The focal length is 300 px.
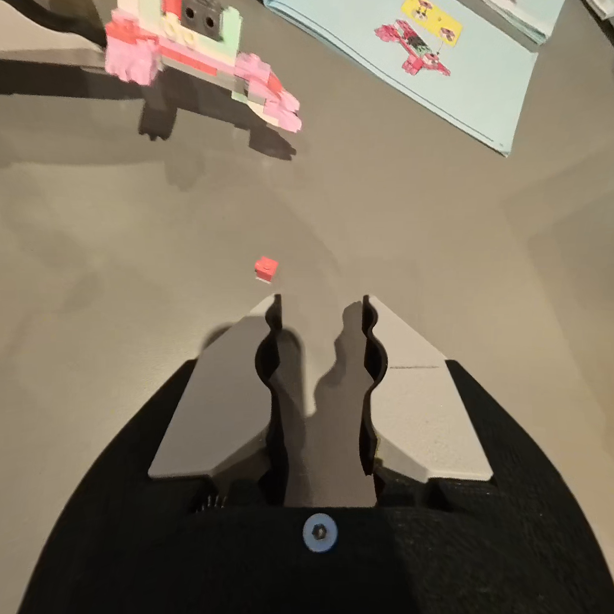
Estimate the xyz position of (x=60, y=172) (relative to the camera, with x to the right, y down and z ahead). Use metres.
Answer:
(-0.118, -0.064, 0.156)

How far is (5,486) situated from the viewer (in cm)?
11.7

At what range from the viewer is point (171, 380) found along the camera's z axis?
8.8 cm

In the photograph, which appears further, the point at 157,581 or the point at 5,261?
the point at 5,261

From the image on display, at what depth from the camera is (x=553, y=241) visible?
209 millimetres

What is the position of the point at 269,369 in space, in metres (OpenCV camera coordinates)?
(-0.013, 0.023, 0.110)

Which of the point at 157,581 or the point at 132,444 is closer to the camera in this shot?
the point at 157,581

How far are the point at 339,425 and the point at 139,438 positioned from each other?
0.322 ft

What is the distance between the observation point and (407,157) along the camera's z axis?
20.3 centimetres

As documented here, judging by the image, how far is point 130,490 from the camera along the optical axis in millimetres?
60

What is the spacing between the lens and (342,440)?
144mm

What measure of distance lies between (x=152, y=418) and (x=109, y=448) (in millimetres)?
10

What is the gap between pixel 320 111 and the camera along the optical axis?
0.652 feet

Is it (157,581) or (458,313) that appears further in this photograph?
(458,313)

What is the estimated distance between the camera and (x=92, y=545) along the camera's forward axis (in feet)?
0.170

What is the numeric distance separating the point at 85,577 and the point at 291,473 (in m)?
0.099

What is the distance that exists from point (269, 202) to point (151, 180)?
0.060 m
